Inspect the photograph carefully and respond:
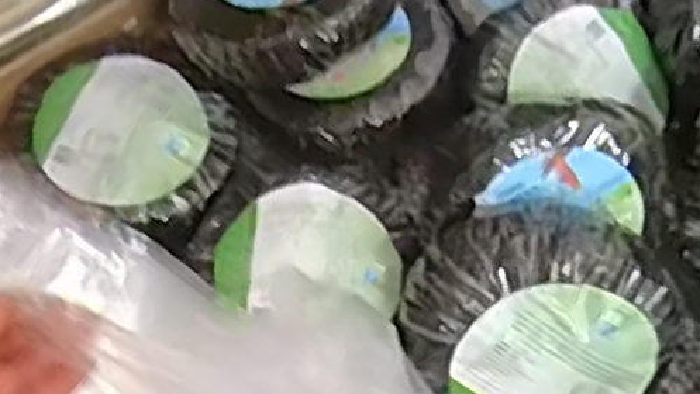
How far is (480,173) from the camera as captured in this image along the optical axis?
0.773 metres

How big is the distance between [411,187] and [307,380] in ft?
1.625

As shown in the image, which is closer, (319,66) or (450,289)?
(450,289)

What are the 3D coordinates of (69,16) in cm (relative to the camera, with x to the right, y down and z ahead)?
(-25.2, -16.3, 88.6)

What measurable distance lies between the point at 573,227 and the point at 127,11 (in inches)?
18.04

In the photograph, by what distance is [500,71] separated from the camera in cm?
87.4

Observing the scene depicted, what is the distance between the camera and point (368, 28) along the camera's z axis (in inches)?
33.48

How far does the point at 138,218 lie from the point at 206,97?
14.6 centimetres

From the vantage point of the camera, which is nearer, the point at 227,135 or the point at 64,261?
the point at 64,261

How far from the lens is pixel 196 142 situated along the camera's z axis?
0.861 metres

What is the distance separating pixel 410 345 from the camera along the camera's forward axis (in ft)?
2.494

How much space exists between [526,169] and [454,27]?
0.223 metres

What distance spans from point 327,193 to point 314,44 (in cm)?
12.6

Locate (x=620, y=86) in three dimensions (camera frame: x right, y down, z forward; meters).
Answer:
(0.230, -0.095, 0.881)

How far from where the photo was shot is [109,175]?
0.840 meters

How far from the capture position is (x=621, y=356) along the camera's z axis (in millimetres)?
743

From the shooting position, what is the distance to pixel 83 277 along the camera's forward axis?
812 mm

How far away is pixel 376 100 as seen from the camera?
2.893 feet

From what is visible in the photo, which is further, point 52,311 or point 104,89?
point 104,89

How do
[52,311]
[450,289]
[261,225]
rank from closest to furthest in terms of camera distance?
[52,311]
[450,289]
[261,225]

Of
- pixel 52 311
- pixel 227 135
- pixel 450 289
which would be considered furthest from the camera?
pixel 227 135

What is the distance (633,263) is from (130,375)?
416 mm

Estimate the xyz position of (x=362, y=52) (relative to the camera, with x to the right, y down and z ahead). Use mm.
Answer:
(11, -127, 885)
